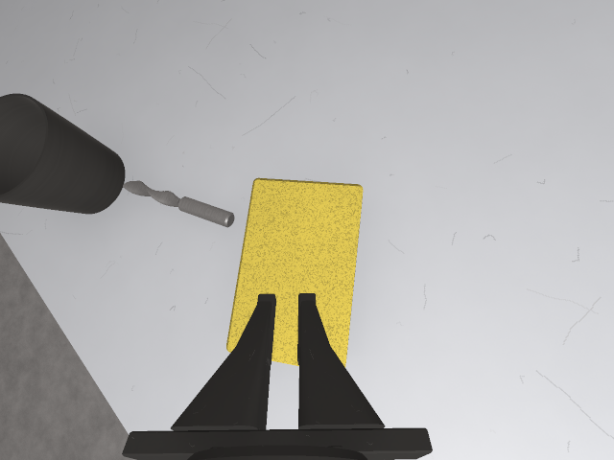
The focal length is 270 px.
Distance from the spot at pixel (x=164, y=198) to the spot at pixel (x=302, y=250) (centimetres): 12.2 centimetres
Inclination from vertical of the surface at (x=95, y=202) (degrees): 6 deg
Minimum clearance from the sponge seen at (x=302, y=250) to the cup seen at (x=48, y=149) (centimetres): 12.2 centimetres
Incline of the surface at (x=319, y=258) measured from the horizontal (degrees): 0 deg
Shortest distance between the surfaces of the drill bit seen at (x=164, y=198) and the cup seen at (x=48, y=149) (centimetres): 1.0 centimetres
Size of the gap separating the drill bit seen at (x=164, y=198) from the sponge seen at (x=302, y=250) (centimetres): 2.0 centimetres
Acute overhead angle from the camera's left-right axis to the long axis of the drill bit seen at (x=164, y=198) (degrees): 20 deg
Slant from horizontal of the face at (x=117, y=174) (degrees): 83 deg
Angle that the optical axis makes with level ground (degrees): 76 deg
